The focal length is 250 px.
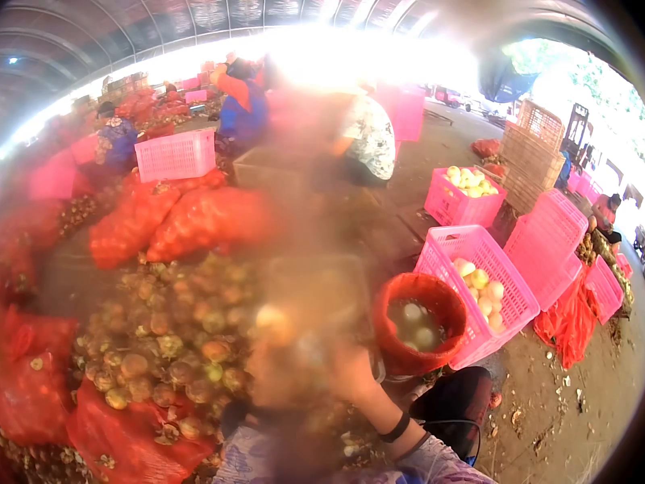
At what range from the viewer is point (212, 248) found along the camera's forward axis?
47.86 inches

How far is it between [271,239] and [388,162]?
0.82m

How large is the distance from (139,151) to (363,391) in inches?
70.09

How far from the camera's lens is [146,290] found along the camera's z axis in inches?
31.64

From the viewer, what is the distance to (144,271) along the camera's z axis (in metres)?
1.05

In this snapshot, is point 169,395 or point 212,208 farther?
point 212,208

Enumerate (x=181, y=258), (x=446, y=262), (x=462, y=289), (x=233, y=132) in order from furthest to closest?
(x=233, y=132), (x=181, y=258), (x=446, y=262), (x=462, y=289)

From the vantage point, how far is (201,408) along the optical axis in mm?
589

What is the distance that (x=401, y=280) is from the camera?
78.6 cm

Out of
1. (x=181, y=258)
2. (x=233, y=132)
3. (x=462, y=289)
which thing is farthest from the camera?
(x=233, y=132)

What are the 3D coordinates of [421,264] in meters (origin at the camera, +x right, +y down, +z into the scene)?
(0.423, 0.093, 0.991)

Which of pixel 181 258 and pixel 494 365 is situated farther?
pixel 181 258

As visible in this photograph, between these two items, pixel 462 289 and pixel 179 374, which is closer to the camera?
pixel 179 374

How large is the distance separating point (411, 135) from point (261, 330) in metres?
2.65

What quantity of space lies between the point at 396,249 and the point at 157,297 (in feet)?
3.92

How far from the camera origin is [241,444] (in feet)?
0.99

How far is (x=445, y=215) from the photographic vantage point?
1348 mm

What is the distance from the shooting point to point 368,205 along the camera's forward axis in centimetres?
156.3

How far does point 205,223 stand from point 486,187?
62.84 inches

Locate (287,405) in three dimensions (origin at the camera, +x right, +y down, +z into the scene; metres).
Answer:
(-0.052, 0.281, 0.355)

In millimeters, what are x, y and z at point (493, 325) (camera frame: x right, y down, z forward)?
(724, 335, 805)

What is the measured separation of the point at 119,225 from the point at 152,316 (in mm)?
715

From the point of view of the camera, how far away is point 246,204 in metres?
1.27
